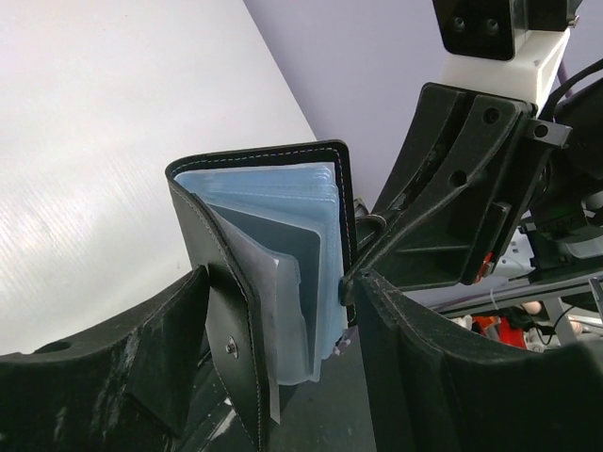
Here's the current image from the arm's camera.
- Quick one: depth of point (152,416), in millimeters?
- Its depth is about 83 millimeters.
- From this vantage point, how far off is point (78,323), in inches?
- 12.6 inches, roughly.
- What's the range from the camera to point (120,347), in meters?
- It's 0.072 meters away.
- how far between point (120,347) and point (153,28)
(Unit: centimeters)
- Roughly 55.1 centimeters.
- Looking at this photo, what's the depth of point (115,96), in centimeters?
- 42.1 centimeters or so.
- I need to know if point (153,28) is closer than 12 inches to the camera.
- Nope.
